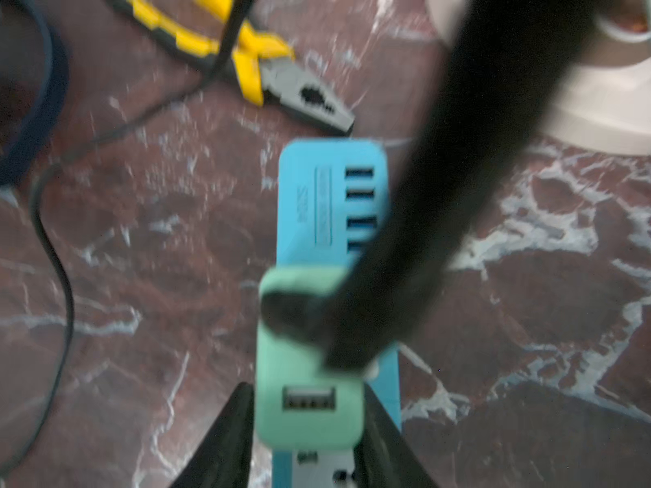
- Let me check the distance from point [60, 60] to the green USB adapter near [306, 406].
A) 430 millimetres
B) 229 millimetres
C) 122 millimetres
- B
- Find the distance between the light blue power strip near [323, 203] and the camera.
A) 191 millimetres
B) 122 millimetres
- B
- Has the green USB adapter near [306, 406] got more than 50 millimetres of space between it and the camera?
A) Yes
B) No
- A
- Please tell me whether point [185, 270] or point [349, 408] is farther from the camera.
A) point [185, 270]
B) point [349, 408]
- A
